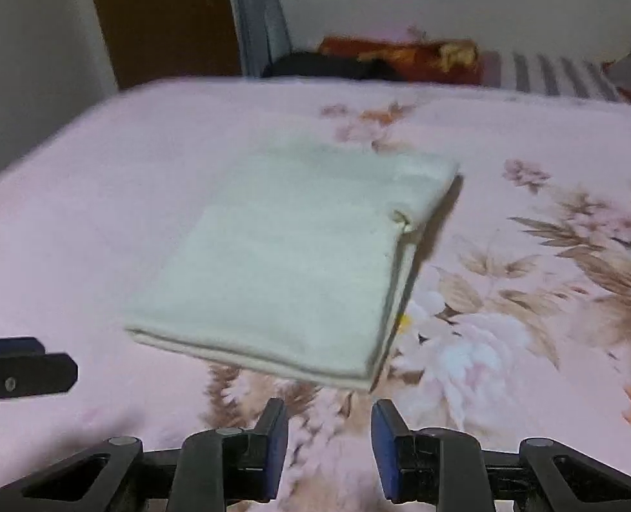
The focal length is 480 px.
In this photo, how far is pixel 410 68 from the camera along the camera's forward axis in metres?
1.38

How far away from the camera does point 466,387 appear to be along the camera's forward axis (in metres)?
0.26

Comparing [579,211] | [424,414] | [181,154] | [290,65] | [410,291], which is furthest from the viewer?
[290,65]

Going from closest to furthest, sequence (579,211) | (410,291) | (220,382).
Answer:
(220,382)
(410,291)
(579,211)

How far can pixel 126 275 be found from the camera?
397mm

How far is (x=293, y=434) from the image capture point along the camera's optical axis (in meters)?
0.25

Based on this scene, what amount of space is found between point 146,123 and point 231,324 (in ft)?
1.73

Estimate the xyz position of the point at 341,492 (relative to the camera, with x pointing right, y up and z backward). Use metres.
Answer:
(0.012, -0.115, -0.215)

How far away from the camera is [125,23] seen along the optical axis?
2.26 m

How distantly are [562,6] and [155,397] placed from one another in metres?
2.11

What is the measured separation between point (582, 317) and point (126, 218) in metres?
0.43

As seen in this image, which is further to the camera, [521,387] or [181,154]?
[181,154]

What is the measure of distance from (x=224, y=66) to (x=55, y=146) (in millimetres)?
1733

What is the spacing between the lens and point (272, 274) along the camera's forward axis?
32.4cm

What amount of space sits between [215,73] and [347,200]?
2.18 m

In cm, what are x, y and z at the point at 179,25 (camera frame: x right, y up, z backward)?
(-69.1, 118.0, -218.0)

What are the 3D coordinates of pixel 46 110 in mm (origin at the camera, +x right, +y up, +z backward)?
(-1424, 796, -2191)

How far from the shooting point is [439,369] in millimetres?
275

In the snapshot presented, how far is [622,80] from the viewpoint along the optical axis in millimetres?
1437

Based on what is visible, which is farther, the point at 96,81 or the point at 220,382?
the point at 96,81

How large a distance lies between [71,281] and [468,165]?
412mm

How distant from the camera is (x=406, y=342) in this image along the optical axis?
29.6 cm

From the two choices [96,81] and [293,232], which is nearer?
[293,232]
